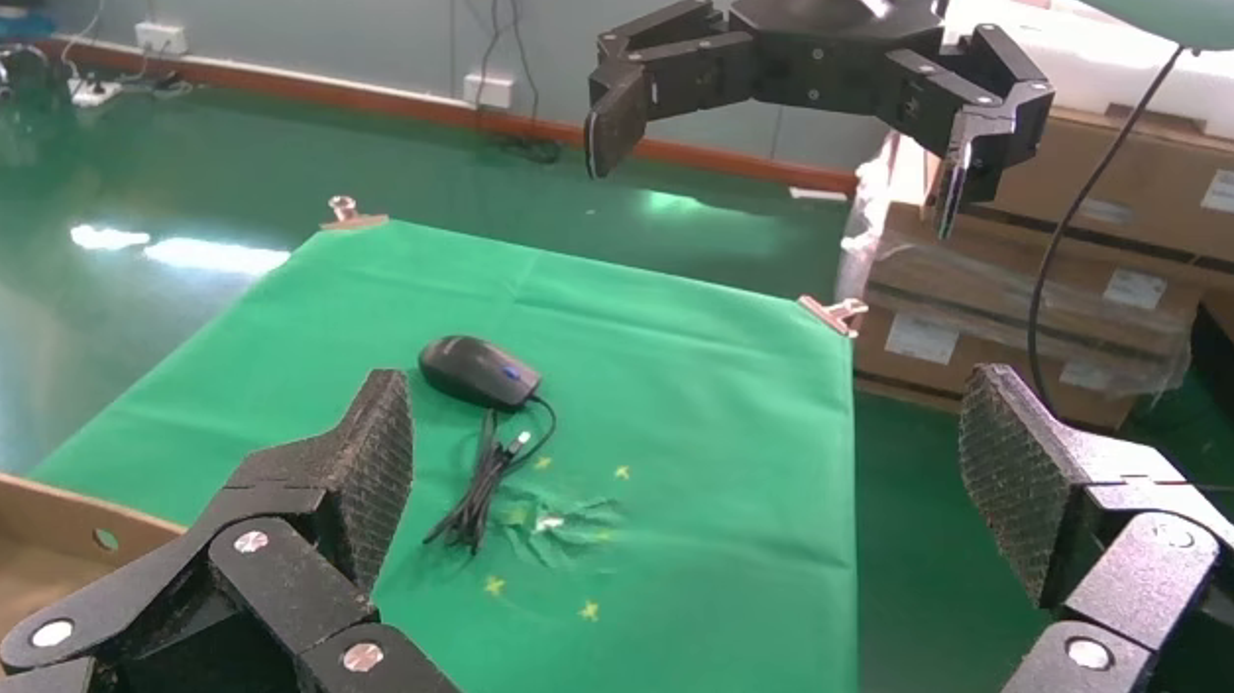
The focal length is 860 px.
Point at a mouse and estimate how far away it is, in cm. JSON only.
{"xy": [468, 368], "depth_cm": 71.8}
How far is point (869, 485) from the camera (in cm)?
180.8
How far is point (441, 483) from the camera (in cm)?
64.6
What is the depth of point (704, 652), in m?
0.542
